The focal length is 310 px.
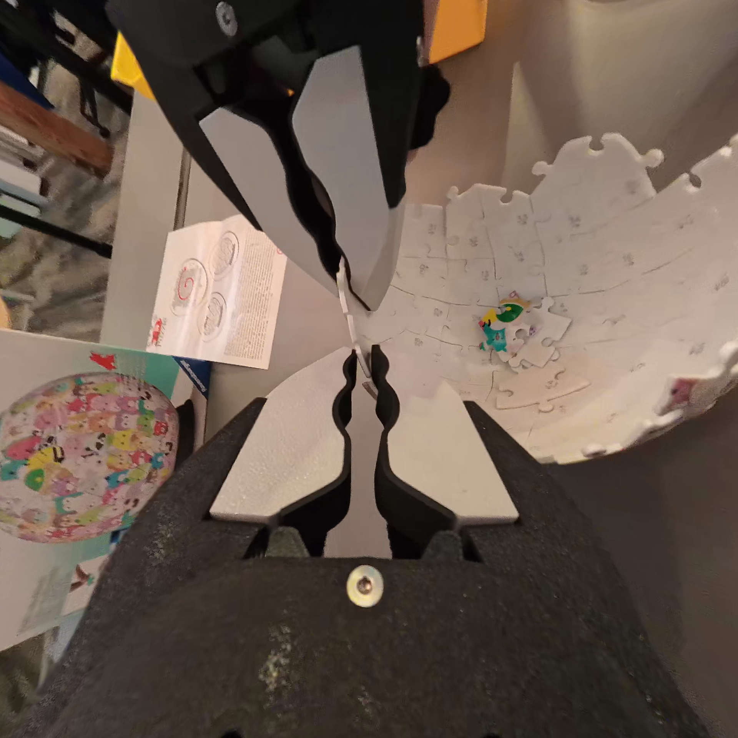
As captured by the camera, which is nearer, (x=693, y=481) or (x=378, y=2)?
(x=378, y=2)

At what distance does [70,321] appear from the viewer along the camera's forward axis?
91.91 inches

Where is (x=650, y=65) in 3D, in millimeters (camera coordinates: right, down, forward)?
(149, -160, 164)

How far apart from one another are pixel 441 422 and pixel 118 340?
0.482 m

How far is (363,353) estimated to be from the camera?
0.424 ft

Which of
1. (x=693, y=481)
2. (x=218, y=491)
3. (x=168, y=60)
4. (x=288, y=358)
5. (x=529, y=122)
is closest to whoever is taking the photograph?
(x=218, y=491)

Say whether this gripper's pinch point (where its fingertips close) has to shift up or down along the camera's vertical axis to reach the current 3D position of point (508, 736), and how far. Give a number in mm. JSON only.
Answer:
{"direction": "down", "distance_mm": 52}

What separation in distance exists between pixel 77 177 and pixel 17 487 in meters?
3.657

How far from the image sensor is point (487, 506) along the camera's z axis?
0.216 ft

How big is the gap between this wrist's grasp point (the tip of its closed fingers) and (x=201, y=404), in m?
0.227

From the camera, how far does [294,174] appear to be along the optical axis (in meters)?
0.113

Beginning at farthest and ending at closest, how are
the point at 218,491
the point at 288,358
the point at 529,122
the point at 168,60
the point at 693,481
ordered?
the point at 288,358
the point at 529,122
the point at 693,481
the point at 168,60
the point at 218,491

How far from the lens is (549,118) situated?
0.606 ft

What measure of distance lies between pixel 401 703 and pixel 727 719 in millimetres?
190

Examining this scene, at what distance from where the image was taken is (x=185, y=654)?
0.042 m

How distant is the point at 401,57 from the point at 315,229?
0.195ft

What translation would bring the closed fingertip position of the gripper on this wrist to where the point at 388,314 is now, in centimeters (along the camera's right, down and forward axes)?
(1.1, -1.9, 1.3)

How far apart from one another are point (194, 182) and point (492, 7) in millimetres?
330

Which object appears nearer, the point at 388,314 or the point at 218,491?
the point at 218,491

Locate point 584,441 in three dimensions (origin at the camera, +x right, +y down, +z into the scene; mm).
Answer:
(73, 25, 105)

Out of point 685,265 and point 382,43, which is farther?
point 685,265

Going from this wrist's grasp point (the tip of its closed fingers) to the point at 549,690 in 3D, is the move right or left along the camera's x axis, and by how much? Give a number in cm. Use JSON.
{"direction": "right", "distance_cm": 2.4}

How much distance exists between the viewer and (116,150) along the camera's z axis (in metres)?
2.267

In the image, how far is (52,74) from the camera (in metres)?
3.260

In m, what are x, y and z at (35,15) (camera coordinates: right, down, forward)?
(-1.793, -1.903, 1.665)

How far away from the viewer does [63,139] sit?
204.0cm

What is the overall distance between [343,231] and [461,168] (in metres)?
0.141
